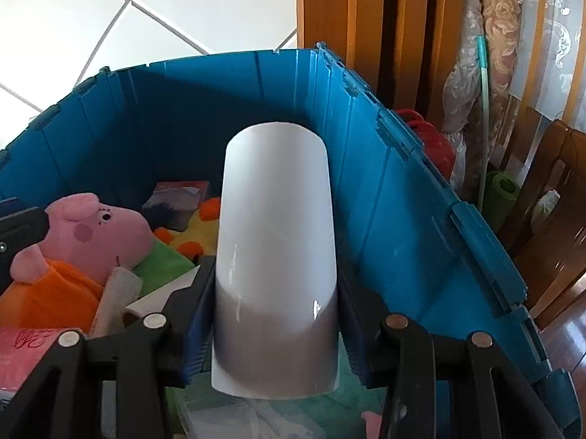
> If someone said the white roll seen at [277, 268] is farther from the camera than the pink pig, would they be right or wrong?
Wrong.
> If the camera's near clipping plane were pushed steadily outward, which of the white roll or the pink pig would get clipped first?
The white roll.
> Does moving the pink pig rightward, as the camera sees it, eat into the gap between it and the white roll?
Yes.
> To slide the pink pig toward the centre of the photo, which side of it should you push on, left or right?
Left.
